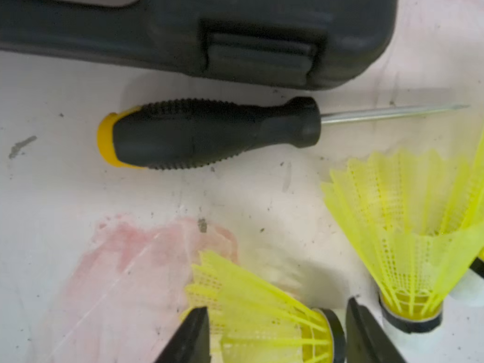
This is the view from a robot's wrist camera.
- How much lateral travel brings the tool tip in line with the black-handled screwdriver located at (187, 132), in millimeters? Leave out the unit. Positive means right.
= -34
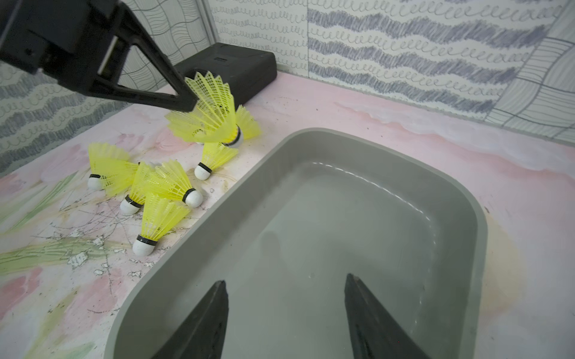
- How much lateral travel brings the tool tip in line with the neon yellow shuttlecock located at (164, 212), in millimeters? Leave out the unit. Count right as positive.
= -168
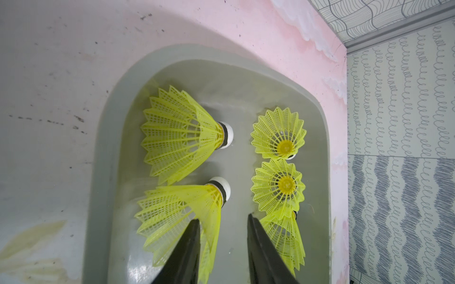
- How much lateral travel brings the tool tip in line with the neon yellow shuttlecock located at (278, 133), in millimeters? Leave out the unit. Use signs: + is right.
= +71
